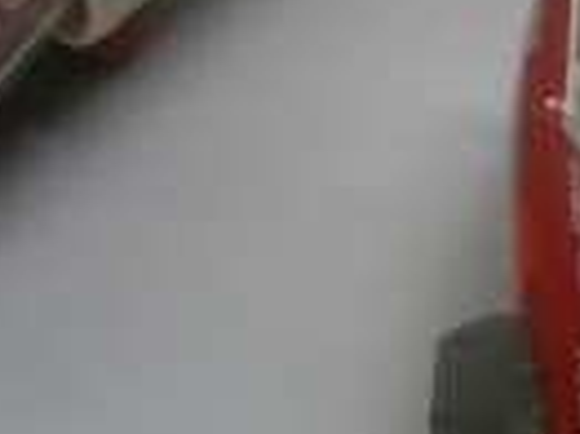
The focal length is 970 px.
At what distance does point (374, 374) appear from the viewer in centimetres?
13.6

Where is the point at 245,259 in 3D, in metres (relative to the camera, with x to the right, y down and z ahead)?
(-0.006, 0.007, 0.152)

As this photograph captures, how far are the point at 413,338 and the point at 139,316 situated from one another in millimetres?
40

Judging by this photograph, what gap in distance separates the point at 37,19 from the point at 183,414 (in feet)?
0.195

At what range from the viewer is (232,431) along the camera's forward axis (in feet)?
0.434

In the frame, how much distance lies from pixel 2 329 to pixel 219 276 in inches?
1.23

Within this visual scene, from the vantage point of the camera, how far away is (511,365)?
3.50 inches

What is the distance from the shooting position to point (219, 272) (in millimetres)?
151

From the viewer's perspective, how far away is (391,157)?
0.538 feet

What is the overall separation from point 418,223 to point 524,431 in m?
0.078

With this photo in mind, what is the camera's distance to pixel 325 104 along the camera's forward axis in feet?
0.570

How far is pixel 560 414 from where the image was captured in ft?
0.290

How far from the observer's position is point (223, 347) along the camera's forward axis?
141 mm

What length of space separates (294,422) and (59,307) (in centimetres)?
4.0

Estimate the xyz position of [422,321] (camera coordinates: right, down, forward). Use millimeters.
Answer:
(20, 15, 141)

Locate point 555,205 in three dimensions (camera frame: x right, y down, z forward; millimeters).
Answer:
(31, -1, 109)

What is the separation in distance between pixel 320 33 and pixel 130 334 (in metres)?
0.072

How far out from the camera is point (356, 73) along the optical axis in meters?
0.178
